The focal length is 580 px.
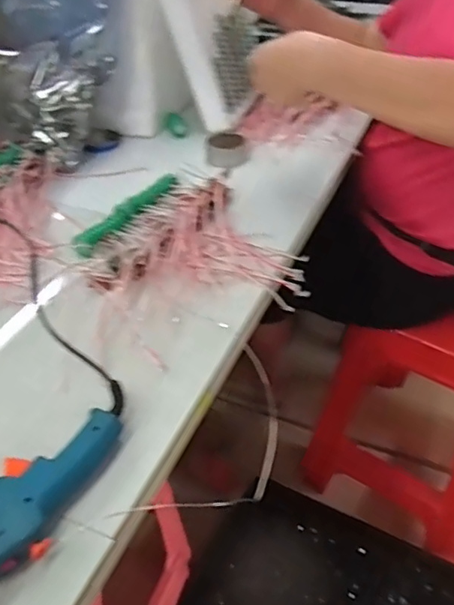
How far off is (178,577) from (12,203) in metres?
0.678

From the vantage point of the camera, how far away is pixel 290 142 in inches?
36.63

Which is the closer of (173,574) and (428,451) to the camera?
(173,574)

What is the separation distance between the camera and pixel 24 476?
0.419m

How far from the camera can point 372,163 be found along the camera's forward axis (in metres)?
0.923

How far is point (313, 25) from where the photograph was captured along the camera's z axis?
39.99 inches

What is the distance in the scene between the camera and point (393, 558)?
3.446 ft

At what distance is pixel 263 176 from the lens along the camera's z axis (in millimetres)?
870

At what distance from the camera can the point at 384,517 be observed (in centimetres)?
128.6

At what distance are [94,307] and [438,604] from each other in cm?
85.6

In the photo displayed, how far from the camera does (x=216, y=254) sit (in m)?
0.686

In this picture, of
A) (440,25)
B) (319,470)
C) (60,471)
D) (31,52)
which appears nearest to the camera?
(60,471)

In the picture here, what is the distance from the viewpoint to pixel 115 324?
0.588m

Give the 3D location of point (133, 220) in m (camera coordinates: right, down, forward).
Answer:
(-0.116, -0.101, 0.711)

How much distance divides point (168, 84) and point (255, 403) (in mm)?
703

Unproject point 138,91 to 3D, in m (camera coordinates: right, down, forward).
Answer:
(-0.141, -0.333, 0.912)

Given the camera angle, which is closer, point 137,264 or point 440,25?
point 137,264

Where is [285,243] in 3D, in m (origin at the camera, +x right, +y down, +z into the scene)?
(0.071, -0.073, 0.727)

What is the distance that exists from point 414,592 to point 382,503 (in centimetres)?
23.7

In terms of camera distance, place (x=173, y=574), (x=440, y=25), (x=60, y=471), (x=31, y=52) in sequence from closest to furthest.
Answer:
(x=60, y=471), (x=440, y=25), (x=31, y=52), (x=173, y=574)

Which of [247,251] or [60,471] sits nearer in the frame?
[60,471]

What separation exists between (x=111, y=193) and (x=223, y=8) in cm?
37.7

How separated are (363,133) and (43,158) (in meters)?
0.508
